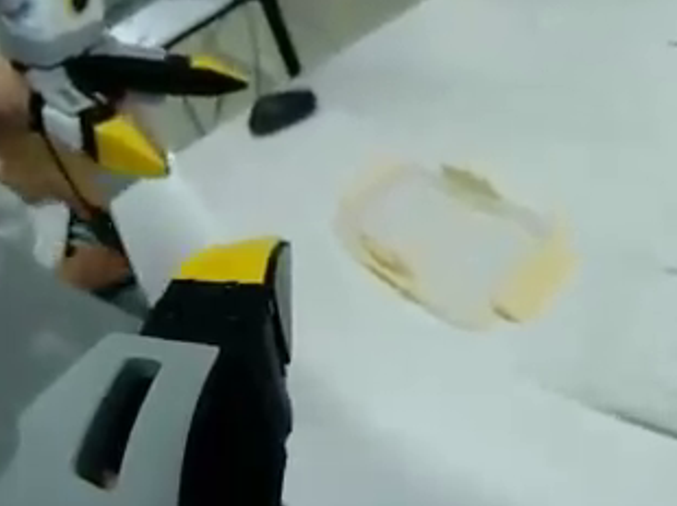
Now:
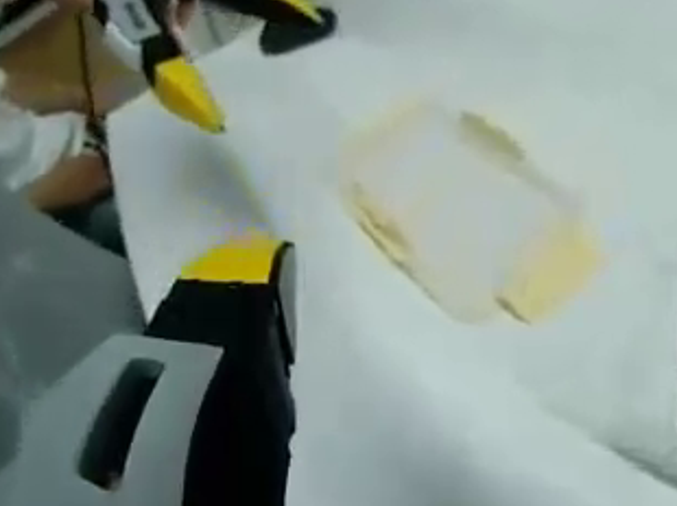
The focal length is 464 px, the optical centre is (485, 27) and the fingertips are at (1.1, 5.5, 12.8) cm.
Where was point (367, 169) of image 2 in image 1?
[369, 221]
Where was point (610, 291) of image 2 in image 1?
[590, 289]
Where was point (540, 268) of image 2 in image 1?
[528, 281]
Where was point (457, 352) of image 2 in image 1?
[465, 354]
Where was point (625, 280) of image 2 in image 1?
[602, 279]
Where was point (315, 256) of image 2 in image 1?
[331, 296]
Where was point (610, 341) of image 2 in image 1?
[595, 327]
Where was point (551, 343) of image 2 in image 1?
[544, 337]
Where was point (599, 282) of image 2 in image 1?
[579, 284]
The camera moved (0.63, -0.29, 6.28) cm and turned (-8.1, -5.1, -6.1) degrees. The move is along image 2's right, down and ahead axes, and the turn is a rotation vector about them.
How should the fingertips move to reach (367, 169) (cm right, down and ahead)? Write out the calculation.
Same point in image 1: (369, 221)
Lens distortion: too large to triangulate
Estimated depth ≈ 32.8 cm
Right of the camera ≈ -8.8 cm
Down from the camera ≈ 10.6 cm
From the fingertips = (right, down, depth) − fingertips = (-8.8, 10.6, 32.8) − (1.1, 5.5, 12.8) = (-9.9, 5.1, 20.0) cm
Between the fingers? no
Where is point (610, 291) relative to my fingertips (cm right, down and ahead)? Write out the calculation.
Same point in image 1: (590, 289)
Lens distortion: too large to triangulate
Estimated depth ≈ 21.9 cm
Right of the camera ≈ 6.9 cm
Down from the camera ≈ 14.6 cm
From the fingertips = (right, down, depth) − fingertips = (6.9, 14.6, 21.9) − (1.1, 5.5, 12.8) = (5.8, 9.1, 9.1) cm
Between the fingers? no
